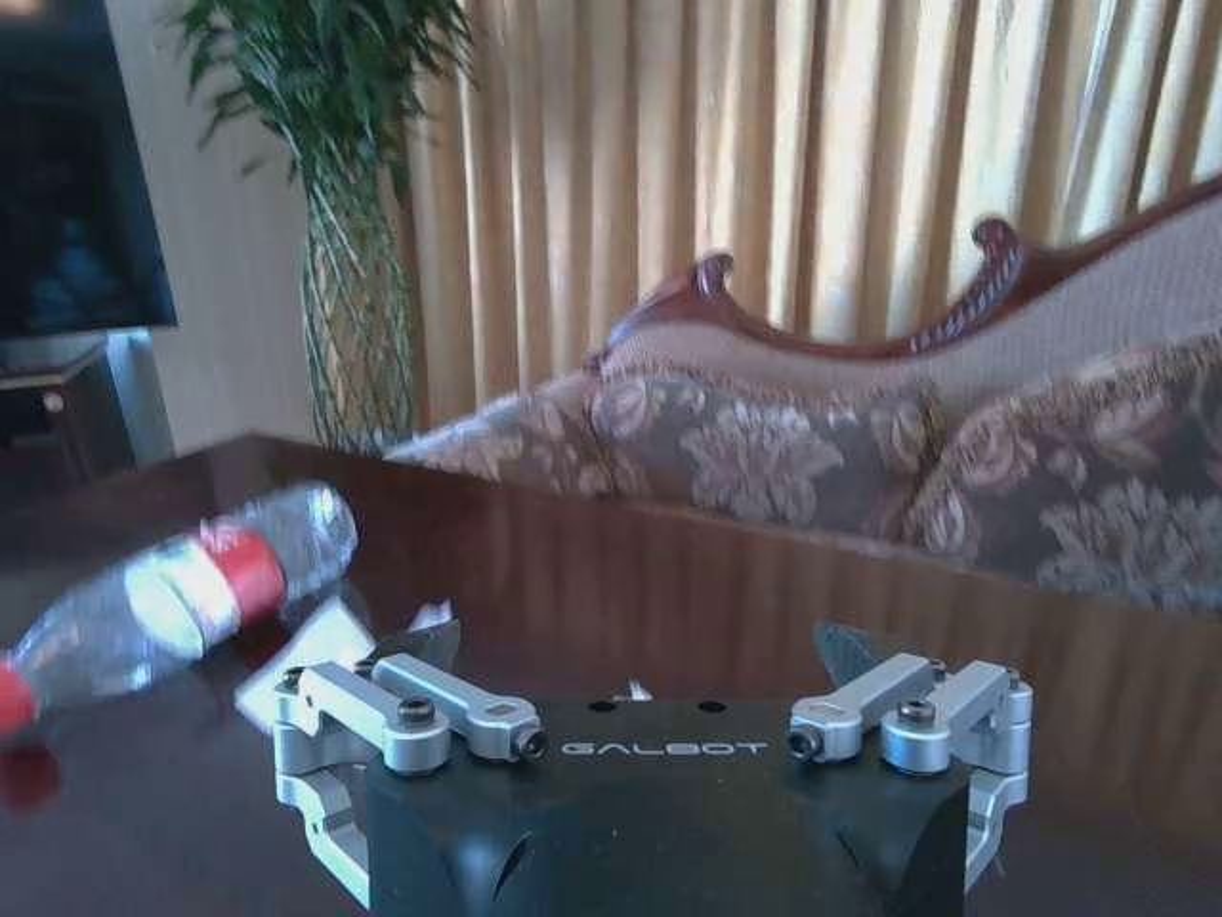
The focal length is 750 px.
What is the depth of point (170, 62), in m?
2.31
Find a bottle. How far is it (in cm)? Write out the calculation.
Location: (134, 625)
Edges: (140, 554), (193, 660)
Size in the image = √((193 - 140)² + (660 - 554)²) = 119 px
Actual size ≈ 6.4 cm
Distance = focal length · actual size / size in the image = 750 · 6.4 / 119 = 40.3 cm
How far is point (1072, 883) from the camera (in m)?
0.26
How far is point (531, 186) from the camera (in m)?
2.43
